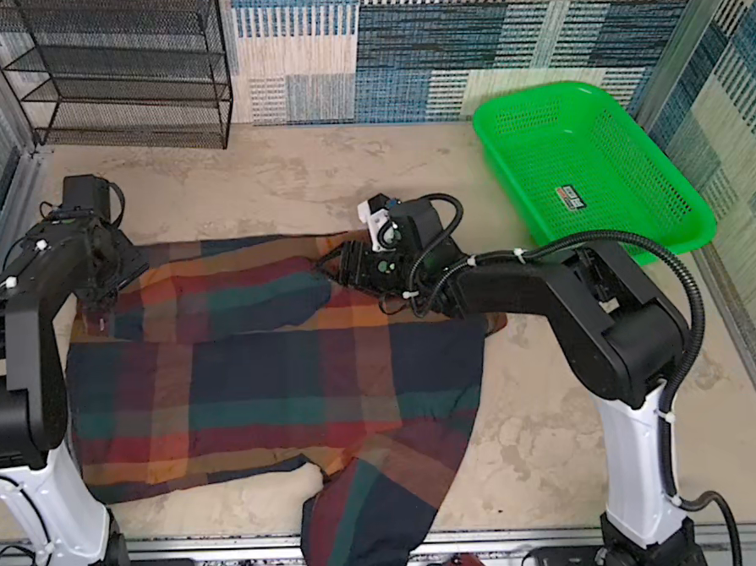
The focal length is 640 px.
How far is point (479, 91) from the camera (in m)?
1.23
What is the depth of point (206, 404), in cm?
87.8
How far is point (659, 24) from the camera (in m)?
1.11
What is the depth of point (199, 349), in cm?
94.5
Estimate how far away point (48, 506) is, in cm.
55.8
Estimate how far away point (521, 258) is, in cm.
66.9
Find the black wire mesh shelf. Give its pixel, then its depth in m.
(95, 49), 1.128 m
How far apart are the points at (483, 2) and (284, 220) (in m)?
0.50
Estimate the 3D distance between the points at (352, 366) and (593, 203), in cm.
52.4
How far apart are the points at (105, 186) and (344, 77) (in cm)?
53.0
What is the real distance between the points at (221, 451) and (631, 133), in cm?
84.0
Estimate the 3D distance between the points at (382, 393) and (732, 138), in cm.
68.9
